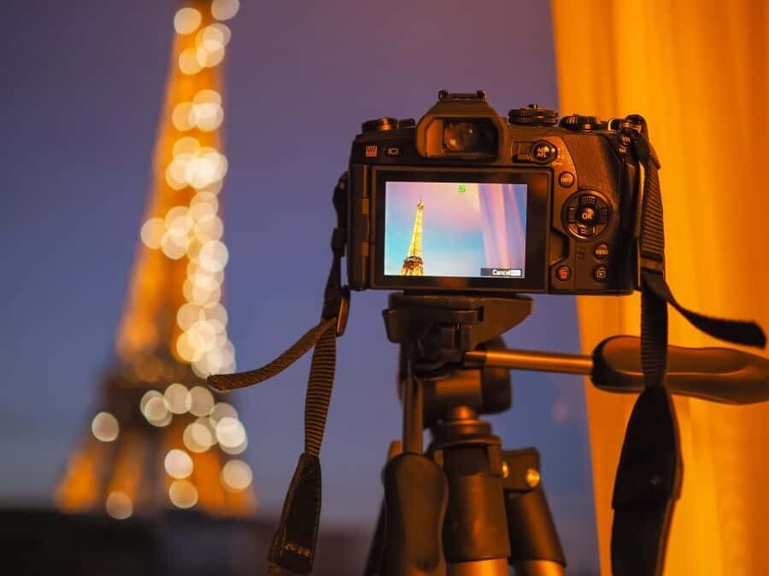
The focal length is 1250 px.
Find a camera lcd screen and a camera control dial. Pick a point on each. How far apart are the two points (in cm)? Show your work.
Camera lcd screen: pixel (455, 229), depth: about 56.3 cm
Camera control dial: pixel (586, 214), depth: about 56.9 cm
Gap across the image: about 6.0 cm
Depth gap = 56.9 - 56.3 = 0.6 cm
Straight-line distance = sqrt(gap across the image^2 + depth gap^2) = sqrt(6.0^2 + 0.6^2) = 6.0 cm
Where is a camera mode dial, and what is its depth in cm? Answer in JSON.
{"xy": [532, 116], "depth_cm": 57.3}
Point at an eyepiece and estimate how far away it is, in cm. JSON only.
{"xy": [469, 136], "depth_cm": 56.5}
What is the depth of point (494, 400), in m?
0.642
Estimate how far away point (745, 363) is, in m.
0.582
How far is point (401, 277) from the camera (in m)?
0.567
